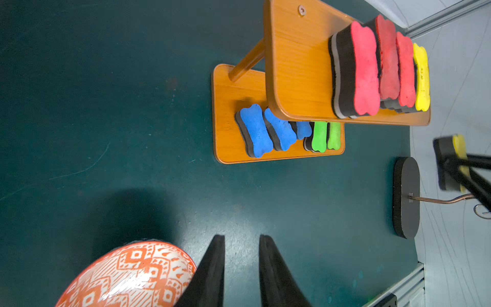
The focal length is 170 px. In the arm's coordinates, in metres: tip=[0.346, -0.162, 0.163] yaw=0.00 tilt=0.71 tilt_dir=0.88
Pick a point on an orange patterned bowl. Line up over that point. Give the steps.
Orange patterned bowl: pixel (144, 274)
Spot straight below the gripper: (189, 196)
Error right in the image ~ -0.050 m
Error up in the image ~ -0.076 m
Image right, in the arm's axes = (cos(yaw), sin(yaw)) = (cos(0.00), sin(0.00)) = (1.000, 0.000)
Image up, in the arm's axes = (-sin(yaw), cos(yaw)) = (0.000, 1.000)
Move = error right * image right + error up * image up = -0.050 * (1.000, 0.000) + (-0.076) * (0.000, 1.000) = (-0.050, -0.076) m
Target = tip + move = (0.346, -0.162) + (-0.050, -0.076) = (0.296, -0.238) m
Length of the move = sqrt((-0.050)**2 + (-0.076)**2) = 0.091 m
Lined up before the move (within 0.02 m)? 0.091 >= 0.02, so no
